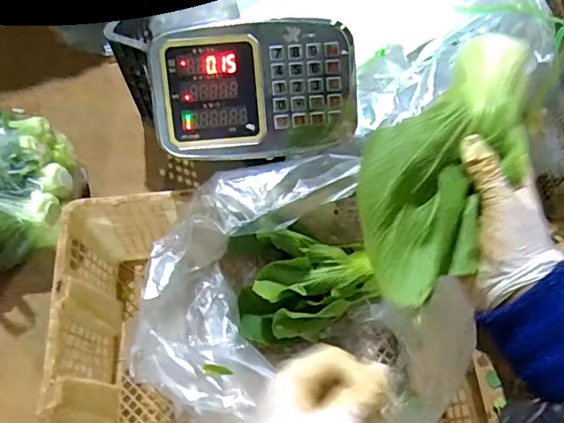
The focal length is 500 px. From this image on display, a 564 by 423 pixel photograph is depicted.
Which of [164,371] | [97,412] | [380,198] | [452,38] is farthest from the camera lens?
[452,38]

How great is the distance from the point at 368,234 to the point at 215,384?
337 millimetres

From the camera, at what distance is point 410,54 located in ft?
2.495

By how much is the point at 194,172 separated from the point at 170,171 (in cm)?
4.8

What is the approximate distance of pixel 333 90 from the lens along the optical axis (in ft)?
1.941

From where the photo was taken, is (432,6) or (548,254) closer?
(548,254)

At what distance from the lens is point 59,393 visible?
1.760 ft

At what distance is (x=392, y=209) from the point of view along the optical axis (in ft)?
1.082

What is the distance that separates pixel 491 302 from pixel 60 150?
0.746 metres

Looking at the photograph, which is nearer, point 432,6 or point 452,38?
point 452,38

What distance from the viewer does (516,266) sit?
1.071 feet

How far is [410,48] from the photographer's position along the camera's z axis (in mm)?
768

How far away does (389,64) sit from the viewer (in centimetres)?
70.5

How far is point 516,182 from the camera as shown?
367 millimetres

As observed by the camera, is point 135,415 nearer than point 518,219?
No

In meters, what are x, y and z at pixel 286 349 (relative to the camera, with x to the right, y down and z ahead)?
(0.006, 0.196, 0.712)

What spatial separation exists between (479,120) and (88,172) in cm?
75.8

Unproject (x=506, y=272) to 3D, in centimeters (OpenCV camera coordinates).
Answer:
(14.8, 4.0, 33.0)

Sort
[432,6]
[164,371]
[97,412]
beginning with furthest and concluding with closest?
[432,6]
[97,412]
[164,371]

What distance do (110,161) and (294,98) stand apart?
0.485 m

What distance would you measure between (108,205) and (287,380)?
0.419m

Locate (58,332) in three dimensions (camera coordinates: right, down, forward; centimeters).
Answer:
(-25.4, 13.7, 56.9)

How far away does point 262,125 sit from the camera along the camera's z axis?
1.969 feet
